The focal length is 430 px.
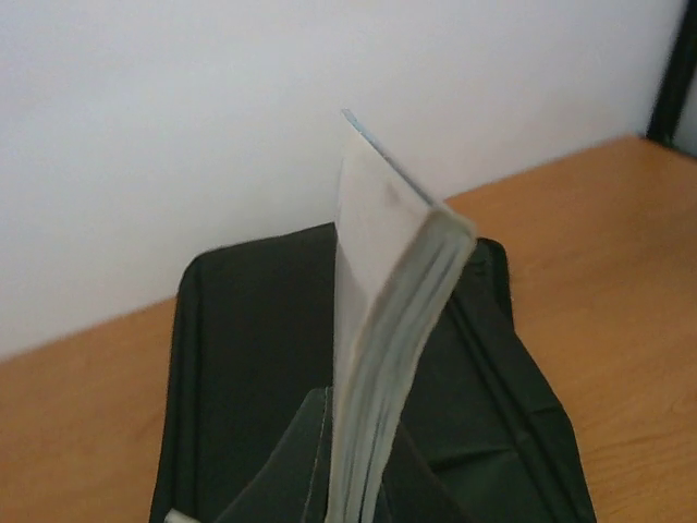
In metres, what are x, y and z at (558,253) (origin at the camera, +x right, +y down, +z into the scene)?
(0.266, -0.013, 0.527)

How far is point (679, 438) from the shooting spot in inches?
13.50

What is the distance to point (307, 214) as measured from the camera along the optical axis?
0.578 metres

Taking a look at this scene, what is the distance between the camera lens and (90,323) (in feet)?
1.884

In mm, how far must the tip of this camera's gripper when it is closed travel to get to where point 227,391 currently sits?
324

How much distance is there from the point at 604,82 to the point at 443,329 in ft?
1.542

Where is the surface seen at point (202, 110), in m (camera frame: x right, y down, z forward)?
(-0.152, -0.164, 0.453)

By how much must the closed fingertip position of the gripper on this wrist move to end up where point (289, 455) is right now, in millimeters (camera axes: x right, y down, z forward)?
(-9, -5, -30)

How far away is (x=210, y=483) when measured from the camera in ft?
1.109

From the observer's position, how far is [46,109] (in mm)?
407

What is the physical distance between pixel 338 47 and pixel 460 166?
0.819 ft

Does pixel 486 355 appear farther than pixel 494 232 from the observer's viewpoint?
No

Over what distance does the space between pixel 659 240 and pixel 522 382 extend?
0.308m

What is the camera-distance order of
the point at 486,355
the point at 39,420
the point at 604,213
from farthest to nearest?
1. the point at 604,213
2. the point at 39,420
3. the point at 486,355

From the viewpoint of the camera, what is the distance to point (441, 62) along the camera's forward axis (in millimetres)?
506

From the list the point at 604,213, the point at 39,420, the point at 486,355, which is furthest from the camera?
the point at 604,213

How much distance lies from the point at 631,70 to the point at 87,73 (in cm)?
69.3

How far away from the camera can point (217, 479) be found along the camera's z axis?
1.110 feet

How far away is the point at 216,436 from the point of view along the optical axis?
1.193ft

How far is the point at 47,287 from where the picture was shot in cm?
52.3

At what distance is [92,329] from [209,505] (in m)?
0.349

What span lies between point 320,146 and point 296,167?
0.039 m

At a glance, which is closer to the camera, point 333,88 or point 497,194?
point 333,88

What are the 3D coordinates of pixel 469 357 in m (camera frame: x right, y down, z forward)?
(0.112, 0.084, 0.379)

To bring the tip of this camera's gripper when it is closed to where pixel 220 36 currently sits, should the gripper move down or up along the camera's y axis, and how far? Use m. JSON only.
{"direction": "up", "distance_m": 0.258}

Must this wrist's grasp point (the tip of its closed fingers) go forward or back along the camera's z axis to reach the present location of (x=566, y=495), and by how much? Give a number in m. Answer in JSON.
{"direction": "forward", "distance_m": 0.199}

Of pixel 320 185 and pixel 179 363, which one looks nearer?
pixel 179 363
